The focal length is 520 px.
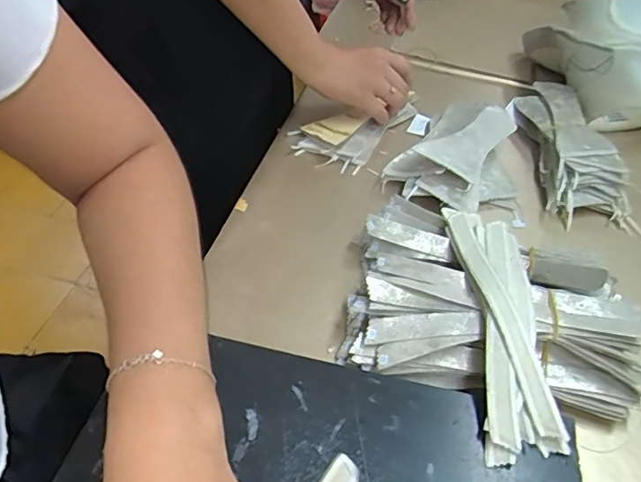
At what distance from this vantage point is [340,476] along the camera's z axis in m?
0.30

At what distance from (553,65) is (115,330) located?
686 millimetres

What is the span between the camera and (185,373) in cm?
24.6

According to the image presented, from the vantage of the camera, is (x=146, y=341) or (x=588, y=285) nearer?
(x=146, y=341)

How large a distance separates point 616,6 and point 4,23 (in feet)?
2.17

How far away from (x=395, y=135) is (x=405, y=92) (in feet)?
0.17

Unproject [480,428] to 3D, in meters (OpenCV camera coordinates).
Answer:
(0.104, 0.121, 0.328)

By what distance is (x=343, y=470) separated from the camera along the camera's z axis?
300 mm

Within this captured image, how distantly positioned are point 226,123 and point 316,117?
101 mm

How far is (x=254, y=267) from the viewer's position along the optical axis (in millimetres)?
439

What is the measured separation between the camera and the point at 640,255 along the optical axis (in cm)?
49.8

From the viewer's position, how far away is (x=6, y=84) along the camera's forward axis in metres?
0.24

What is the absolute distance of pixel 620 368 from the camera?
35.9cm

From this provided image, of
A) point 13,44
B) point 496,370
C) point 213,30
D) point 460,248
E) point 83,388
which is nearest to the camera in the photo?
point 13,44

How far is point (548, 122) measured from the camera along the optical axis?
58.7 cm

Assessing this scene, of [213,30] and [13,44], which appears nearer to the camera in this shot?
[13,44]

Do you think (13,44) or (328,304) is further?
(328,304)

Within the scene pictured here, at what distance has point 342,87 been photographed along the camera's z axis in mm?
558

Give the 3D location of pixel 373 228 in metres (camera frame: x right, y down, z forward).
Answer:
(0.046, -0.011, 0.439)

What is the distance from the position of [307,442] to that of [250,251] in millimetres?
187

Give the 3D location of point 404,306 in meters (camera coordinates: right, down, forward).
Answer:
(0.062, 0.048, 0.377)

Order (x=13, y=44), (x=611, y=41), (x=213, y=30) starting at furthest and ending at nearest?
(x=611, y=41) > (x=213, y=30) > (x=13, y=44)

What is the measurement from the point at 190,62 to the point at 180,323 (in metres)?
0.34
